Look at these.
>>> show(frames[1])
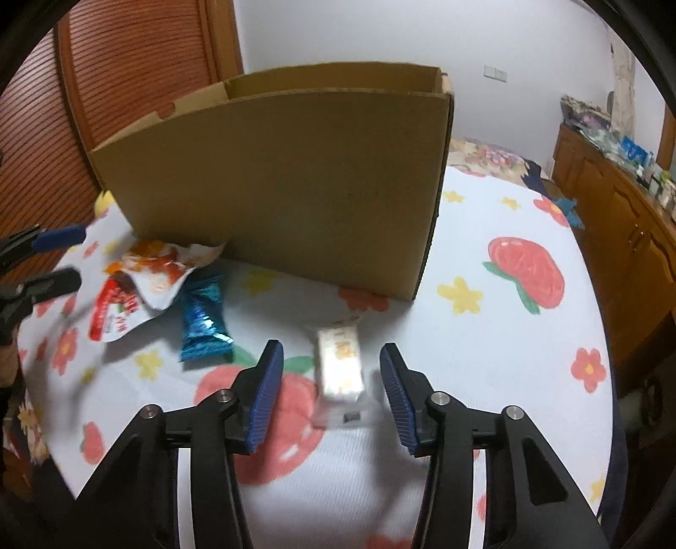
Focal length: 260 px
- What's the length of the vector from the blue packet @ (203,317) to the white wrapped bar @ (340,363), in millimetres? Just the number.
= 92
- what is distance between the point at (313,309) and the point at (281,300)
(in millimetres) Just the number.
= 23
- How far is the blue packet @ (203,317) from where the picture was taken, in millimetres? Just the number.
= 150
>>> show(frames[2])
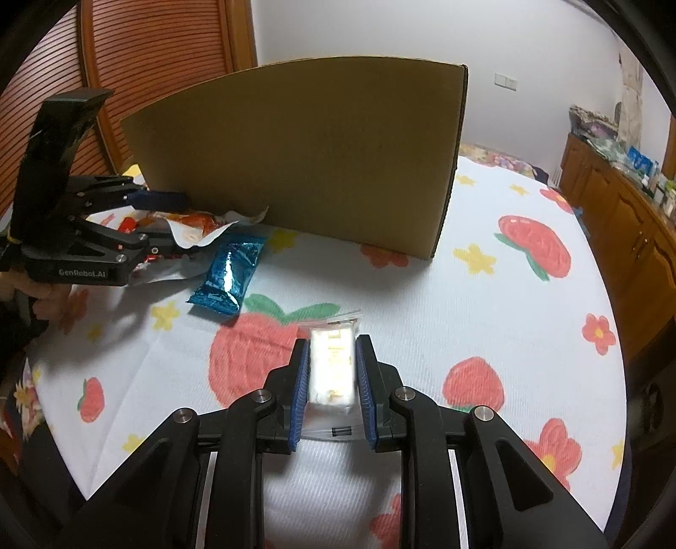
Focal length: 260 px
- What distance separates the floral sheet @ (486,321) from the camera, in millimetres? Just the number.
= 131
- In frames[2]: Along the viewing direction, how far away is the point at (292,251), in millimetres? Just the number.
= 181
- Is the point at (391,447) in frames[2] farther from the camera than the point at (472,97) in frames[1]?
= no
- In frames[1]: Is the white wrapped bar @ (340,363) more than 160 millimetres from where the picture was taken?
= no
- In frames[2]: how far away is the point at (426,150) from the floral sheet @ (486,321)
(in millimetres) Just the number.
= 100
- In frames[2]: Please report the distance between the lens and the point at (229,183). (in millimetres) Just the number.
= 180
